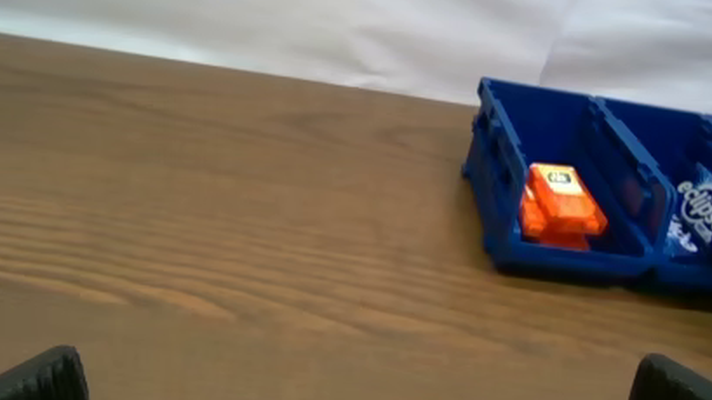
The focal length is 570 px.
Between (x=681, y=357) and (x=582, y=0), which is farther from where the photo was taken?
(x=582, y=0)

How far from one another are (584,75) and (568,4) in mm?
83

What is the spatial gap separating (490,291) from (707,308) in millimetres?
160

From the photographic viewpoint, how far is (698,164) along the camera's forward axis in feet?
1.479

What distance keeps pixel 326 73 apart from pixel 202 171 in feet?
0.740

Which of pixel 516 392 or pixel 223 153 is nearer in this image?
pixel 516 392

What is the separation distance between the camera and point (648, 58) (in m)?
0.591

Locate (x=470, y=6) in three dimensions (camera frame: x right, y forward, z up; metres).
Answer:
(0.116, 0.563, 0.196)

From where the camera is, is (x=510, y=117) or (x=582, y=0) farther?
(x=582, y=0)

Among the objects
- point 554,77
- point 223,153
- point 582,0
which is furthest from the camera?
point 554,77

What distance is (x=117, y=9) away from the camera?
0.581 m

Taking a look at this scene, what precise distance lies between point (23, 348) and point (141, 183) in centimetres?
15.6

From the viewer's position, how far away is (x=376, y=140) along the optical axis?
52.9cm

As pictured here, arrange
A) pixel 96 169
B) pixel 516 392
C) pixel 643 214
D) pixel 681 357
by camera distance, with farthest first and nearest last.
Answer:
pixel 96 169
pixel 643 214
pixel 681 357
pixel 516 392

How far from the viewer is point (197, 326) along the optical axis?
31.4 cm

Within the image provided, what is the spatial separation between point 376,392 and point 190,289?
12.4cm

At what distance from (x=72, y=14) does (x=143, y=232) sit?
34.8cm

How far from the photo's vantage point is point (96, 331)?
0.984 feet

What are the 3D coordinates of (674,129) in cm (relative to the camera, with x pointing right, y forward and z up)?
(27.6, 48.8, 6.1)

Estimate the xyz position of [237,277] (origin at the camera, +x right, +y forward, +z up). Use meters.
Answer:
(-0.073, 0.351, -0.048)

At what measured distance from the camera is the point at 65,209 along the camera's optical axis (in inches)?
14.81

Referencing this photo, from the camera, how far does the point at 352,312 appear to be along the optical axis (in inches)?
13.49

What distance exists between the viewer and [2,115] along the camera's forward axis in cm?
45.9
